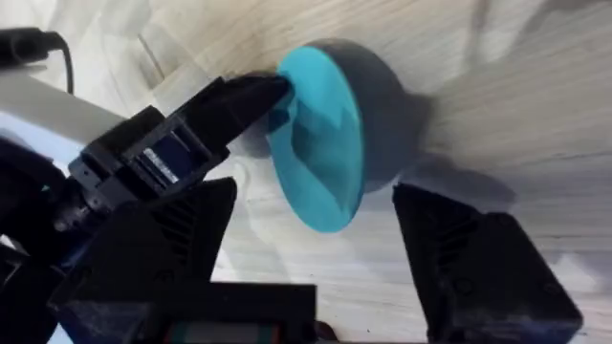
From this vantage point, how far off is the upright turquoise plate at [320, 143]? Report lengths in centimetres.
21.4

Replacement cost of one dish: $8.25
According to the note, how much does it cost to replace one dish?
Replacing one dish costs $8.25.

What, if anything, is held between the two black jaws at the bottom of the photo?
Nothing appears to be held between the two jaws, which are open.

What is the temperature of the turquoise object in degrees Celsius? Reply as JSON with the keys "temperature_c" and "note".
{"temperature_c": null, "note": "The temperature cannot be told from the photo."}

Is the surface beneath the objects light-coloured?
Yes, it is light.

